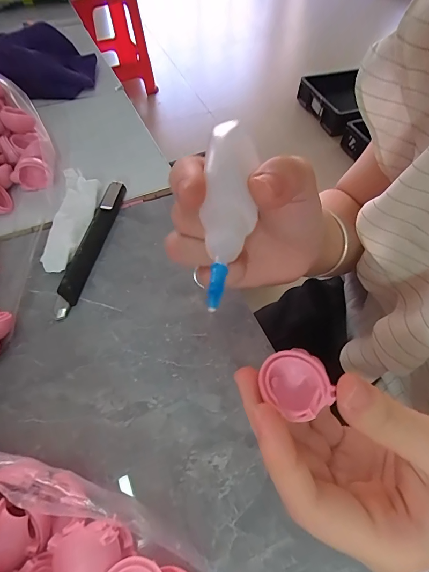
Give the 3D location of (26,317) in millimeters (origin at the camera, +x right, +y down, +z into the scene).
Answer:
(-134, 23, 236)

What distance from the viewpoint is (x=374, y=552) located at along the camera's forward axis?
120 millimetres

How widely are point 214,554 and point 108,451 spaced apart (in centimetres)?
7.7

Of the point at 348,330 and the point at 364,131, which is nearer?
the point at 348,330

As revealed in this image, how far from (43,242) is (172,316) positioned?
0.414 ft

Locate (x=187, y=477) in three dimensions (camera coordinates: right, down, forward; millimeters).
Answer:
(-15, 108, 186)

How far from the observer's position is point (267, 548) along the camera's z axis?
170mm

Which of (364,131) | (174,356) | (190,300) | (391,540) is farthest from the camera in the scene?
(364,131)

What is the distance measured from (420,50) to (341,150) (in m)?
1.71

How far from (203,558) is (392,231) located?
24.1cm

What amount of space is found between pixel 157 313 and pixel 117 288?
0.04 metres

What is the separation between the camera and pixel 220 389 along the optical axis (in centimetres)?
21.4

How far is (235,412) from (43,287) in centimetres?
16.8

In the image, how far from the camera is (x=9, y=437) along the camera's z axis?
0.19m

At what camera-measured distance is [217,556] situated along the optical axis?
0.17 metres

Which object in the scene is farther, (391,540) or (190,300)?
(190,300)

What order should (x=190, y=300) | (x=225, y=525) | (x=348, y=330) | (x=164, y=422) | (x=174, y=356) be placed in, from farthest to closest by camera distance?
(x=348, y=330)
(x=190, y=300)
(x=174, y=356)
(x=164, y=422)
(x=225, y=525)

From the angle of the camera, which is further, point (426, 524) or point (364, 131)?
point (364, 131)

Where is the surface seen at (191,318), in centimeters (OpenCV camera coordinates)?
(-1.7, 2.4, 24.1)

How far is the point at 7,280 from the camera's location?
25.2 centimetres

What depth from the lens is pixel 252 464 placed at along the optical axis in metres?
0.19

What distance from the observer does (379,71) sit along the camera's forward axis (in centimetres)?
24.8

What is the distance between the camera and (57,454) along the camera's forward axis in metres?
0.19
